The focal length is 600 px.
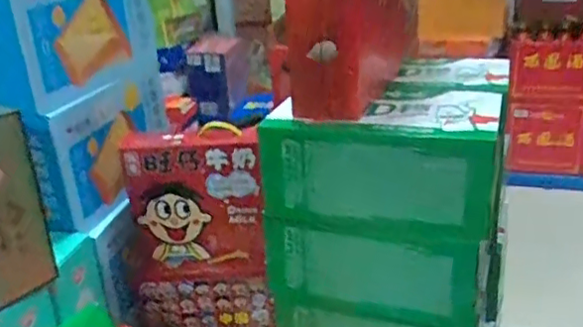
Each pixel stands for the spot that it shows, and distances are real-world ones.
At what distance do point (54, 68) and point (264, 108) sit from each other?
5.168ft

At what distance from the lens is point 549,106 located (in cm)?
214.1

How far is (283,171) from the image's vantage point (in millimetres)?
896

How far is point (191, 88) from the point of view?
2338 millimetres

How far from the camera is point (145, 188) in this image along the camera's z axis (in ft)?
3.959

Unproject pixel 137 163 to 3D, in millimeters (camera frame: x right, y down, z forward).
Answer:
(-301, 1, 1173)

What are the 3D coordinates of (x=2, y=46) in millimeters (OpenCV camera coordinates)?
(-473, -192, 983)

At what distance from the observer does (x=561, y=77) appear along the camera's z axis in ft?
6.418

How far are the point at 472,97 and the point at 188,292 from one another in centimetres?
71.7

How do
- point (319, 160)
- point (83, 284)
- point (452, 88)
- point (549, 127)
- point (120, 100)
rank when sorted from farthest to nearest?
point (549, 127) → point (120, 100) → point (83, 284) → point (452, 88) → point (319, 160)

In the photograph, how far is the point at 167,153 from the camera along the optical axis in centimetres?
115.7

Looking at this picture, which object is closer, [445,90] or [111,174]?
[445,90]

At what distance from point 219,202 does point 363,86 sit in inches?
14.89

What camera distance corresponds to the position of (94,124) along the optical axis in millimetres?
1105

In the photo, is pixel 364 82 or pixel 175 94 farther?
pixel 175 94

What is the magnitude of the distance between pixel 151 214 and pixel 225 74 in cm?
120.3

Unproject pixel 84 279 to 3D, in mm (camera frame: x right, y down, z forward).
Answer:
(-374, 211, 1087)

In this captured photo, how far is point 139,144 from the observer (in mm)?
1155

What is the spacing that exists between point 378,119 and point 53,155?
0.584 metres

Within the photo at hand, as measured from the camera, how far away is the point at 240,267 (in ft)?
4.043

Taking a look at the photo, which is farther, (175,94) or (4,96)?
(175,94)

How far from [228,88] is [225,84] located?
21 mm

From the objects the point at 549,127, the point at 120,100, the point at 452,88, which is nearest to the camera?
the point at 452,88
